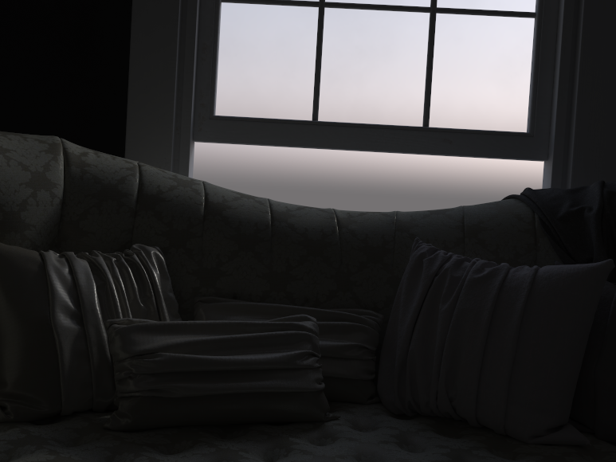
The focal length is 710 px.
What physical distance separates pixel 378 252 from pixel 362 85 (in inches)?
34.1

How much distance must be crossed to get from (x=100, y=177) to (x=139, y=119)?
2.00 ft

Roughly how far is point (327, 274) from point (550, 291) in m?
0.64

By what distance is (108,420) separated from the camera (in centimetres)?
157

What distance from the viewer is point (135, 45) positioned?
2.61 meters

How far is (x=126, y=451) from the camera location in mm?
1453

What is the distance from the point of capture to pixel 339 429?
1670mm

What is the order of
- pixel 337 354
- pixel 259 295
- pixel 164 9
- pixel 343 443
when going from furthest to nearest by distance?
pixel 164 9
pixel 259 295
pixel 337 354
pixel 343 443

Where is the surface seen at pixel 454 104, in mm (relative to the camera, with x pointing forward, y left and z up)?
(2732, -565, 487)

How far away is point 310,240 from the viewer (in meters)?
2.13

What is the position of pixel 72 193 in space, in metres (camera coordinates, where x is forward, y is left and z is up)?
(2.02, 0.68, 0.11)

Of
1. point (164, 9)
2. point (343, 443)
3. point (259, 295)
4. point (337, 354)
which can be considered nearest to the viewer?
point (343, 443)

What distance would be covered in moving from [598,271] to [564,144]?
1.04 m

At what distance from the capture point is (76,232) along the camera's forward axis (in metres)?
2.02

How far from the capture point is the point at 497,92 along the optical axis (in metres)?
2.73

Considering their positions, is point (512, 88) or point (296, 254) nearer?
point (296, 254)

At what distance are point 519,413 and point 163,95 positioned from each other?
5.53ft

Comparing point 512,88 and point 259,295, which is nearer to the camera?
point 259,295

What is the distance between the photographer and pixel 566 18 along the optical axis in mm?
2634

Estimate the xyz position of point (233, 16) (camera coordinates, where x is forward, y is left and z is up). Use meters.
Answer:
(2.72, 0.29, 0.83)

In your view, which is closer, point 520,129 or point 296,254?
point 296,254

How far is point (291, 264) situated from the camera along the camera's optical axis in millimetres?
2095

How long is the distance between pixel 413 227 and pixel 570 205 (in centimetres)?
46
